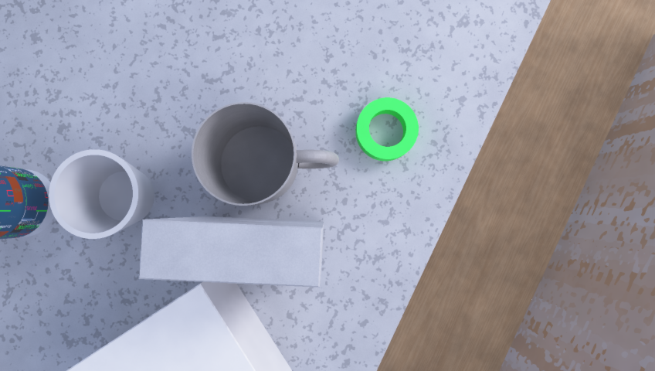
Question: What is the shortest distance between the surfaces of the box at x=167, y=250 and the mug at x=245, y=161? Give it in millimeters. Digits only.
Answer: 11

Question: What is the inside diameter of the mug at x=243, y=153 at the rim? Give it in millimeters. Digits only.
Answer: 72

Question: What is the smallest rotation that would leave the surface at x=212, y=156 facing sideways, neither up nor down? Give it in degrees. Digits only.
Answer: 2

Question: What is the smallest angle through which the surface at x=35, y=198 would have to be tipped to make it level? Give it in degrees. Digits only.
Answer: 90

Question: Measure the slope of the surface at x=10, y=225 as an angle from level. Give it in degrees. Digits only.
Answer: 90

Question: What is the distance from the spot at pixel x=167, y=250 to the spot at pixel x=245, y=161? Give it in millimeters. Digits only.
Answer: 168

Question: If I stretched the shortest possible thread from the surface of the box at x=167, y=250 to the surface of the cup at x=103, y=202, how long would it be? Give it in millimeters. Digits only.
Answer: 39

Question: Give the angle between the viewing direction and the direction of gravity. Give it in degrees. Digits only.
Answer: 3

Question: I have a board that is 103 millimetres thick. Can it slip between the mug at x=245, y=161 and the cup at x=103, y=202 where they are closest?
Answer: Nope.

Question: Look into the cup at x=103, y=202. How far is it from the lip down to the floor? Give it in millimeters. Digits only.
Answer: 59

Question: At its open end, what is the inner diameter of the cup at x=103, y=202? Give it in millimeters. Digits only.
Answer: 60

